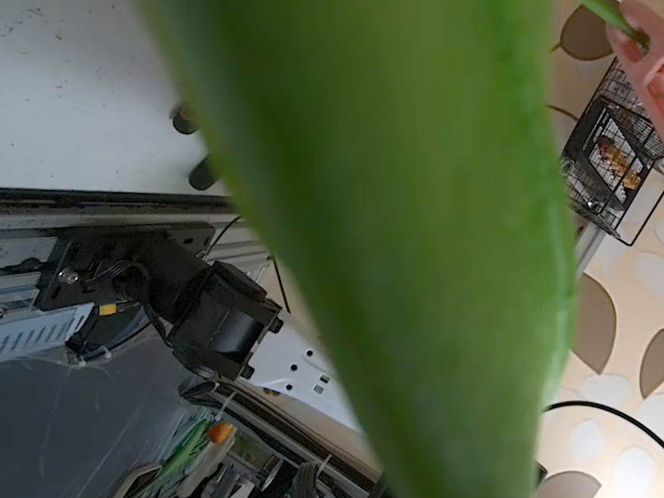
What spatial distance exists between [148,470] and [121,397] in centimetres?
22.6

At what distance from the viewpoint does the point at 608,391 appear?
0.74m

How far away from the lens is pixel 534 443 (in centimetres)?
8.1

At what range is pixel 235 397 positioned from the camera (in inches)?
35.97

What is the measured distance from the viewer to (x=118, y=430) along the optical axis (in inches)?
29.97

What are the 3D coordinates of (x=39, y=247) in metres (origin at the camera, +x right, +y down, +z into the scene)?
(-0.207, 0.001, 0.488)

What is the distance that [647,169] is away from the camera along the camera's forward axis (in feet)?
2.12

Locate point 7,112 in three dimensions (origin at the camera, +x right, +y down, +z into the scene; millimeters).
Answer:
(-186, -76, 406)

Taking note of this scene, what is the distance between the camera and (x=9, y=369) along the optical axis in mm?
530

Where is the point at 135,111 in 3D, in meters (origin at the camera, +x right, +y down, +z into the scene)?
(-0.142, -0.100, 0.490)

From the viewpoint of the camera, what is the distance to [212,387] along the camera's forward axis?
0.90 metres

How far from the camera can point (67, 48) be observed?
41.2 cm

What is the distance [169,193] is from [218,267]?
0.10 meters

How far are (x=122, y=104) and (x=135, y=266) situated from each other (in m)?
0.14

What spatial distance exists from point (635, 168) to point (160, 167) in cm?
55.0

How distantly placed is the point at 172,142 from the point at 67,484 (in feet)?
1.37

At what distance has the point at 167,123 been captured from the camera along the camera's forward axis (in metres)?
0.53

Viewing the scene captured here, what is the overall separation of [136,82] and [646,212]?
62.7 centimetres

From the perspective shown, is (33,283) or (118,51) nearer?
(118,51)
